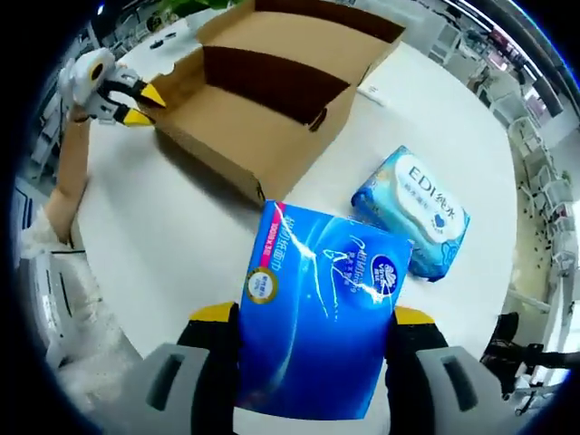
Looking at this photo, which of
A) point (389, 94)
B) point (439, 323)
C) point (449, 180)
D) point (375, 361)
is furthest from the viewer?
point (389, 94)

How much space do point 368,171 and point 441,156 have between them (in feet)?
0.489

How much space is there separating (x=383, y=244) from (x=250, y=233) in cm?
13.1

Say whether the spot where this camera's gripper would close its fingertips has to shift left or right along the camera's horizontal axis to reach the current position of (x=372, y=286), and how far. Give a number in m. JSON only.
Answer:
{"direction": "right", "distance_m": 0.022}

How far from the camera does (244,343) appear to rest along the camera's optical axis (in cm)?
7.6

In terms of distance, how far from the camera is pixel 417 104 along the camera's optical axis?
10.17 inches

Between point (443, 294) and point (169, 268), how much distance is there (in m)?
0.328

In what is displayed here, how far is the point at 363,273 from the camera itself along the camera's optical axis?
90 millimetres

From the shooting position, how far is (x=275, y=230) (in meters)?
0.096

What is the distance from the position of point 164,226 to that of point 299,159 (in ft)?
0.563

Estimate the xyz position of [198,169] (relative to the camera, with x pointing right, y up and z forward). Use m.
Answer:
(-0.128, 0.061, 0.196)

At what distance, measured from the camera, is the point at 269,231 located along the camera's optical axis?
9.6cm

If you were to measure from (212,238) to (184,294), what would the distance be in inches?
2.84

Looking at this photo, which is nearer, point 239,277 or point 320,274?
point 320,274

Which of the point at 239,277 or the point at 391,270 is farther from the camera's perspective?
the point at 239,277

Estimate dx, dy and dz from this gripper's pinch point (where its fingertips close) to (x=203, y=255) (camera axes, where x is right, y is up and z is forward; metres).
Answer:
(-0.118, 0.020, 0.047)

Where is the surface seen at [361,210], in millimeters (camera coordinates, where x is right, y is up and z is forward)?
(55, 10, 186)

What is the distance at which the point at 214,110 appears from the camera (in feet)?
0.715

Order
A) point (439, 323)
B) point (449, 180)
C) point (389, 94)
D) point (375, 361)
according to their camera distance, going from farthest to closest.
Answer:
point (389, 94) → point (449, 180) → point (439, 323) → point (375, 361)

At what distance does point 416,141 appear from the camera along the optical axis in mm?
232

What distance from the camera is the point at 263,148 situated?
0.666 feet

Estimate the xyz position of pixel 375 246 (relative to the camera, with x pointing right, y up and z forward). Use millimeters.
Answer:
(36, -13, 93)

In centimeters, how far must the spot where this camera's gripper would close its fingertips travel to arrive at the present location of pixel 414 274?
12.1

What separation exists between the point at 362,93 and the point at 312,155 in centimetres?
17.8

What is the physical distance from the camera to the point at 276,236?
0.095 meters

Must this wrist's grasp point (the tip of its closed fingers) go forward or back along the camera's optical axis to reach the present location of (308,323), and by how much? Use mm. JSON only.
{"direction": "back", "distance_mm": 47}
